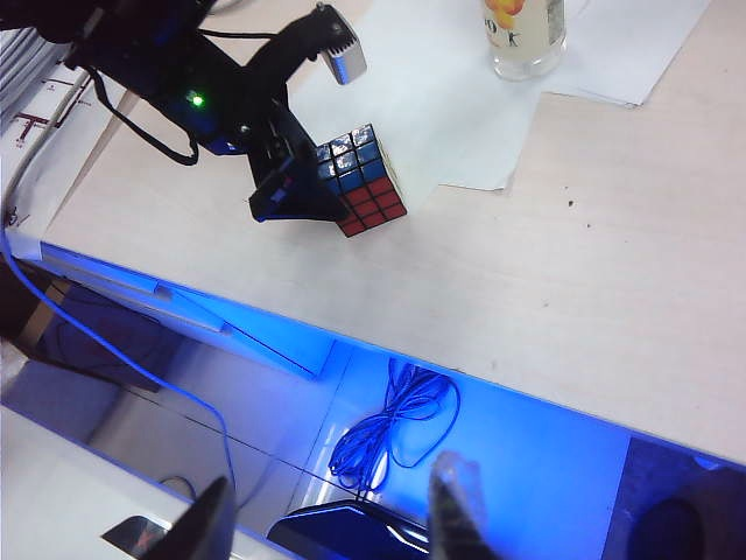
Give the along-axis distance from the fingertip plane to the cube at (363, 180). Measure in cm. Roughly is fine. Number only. 32
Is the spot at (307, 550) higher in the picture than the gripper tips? no
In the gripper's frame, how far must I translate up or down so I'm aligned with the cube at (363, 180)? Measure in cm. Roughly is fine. down 7
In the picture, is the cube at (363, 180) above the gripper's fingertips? yes
